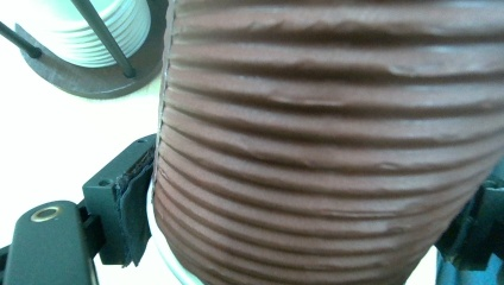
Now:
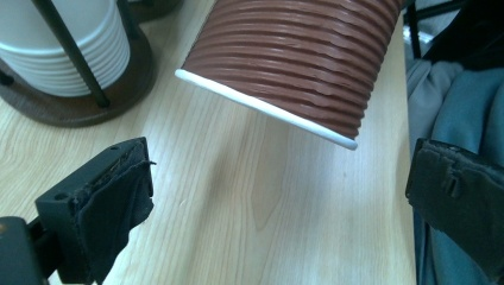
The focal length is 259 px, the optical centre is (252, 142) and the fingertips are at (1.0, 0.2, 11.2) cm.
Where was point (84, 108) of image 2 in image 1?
[112, 79]
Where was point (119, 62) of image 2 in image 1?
[141, 30]
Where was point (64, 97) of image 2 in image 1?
[92, 68]
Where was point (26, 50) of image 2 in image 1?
[54, 25]
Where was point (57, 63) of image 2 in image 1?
[83, 37]
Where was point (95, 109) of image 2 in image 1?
[123, 80]
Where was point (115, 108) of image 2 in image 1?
[142, 78]
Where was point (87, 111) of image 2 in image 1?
[115, 81]
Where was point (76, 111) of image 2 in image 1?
[105, 82]
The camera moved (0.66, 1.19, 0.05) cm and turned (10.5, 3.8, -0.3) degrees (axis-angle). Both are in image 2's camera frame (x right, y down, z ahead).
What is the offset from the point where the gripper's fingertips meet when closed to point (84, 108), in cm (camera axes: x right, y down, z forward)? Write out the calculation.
In image 1: (112, 79)
Lens distortion: small
Without the rotation = (112, 79) rotated by (-10.5, -3.8, 0.3) degrees = (93, 125)
Disparity in y = 125 − 108 = 17 px
Pixels from centre = 125 − 142 = -17 px
Depth = (focal length × move down − pixels from centre × move ahead) / disparity = (259 × 1.19 − (-17) × 0.05) / 17 = (308.21 − (-0.85)) / 17 = 309.06 / 17 = 18.2 cm
Right of the camera = (x − centre x) × depth / focal length = (84 − 252) × 18.2 / 259 = -11.8 cm
Down from the camera = (y − centre y) × depth / focal length = (108 − 142) × 18.2 / 259 = -2.4 cm
From the fingertips = (right, down, depth) − fingertips = (-11.8, -2.4, 18.2) − (1.0, 0.2, 11.2) = (-12.8, -2.6, 7.0) cm
If I closed now, would that point be between the fingertips? no
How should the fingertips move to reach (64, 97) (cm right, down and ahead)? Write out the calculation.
In image 1: (92, 68)
Lens distortion: small
Without the rotation = (92, 68) rotated by (-10.5, -3.8, 0.3) degrees = (74, 114)
Disparity in y = 114 − 97 = 17 px
Pixels from centre = 114 − 142 = -28 px
Depth = (focal length × move down − pixels from centre × move ahead) / disparity = (259 × 1.19 − (-28) × 0.05) / 17 = (308.21 − (-1.4)) / 17 = 309.61 / 17 = 18.2 cm
Right of the camera = (x − centre x) × depth / focal length = (64 − 252) × 18.2 / 259 = -13.2 cm
Down from the camera = (y − centre y) × depth / focal length = (97 − 142) × 18.2 / 259 = -3.2 cm
From the fingertips = (right, down, depth) − fingertips = (-13.2, -3.2, 18.2) − (1.0, 0.2, 11.2) = (-14.2, -3.4, 7.0) cm
If I closed now, would that point be between the fingertips? no
